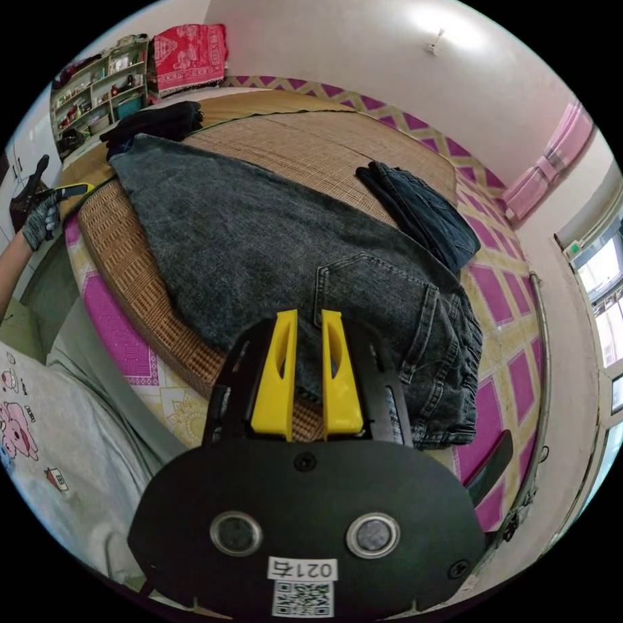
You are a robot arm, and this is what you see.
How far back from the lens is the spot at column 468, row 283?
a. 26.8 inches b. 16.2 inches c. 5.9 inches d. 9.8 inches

b

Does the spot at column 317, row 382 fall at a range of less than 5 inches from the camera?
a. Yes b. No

b

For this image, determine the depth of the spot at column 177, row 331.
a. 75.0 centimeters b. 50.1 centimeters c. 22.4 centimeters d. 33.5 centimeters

c

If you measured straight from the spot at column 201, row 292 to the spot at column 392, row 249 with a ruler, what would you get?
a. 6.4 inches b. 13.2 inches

b

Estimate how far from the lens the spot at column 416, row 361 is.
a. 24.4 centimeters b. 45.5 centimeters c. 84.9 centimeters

a

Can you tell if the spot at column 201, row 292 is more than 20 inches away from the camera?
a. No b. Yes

a

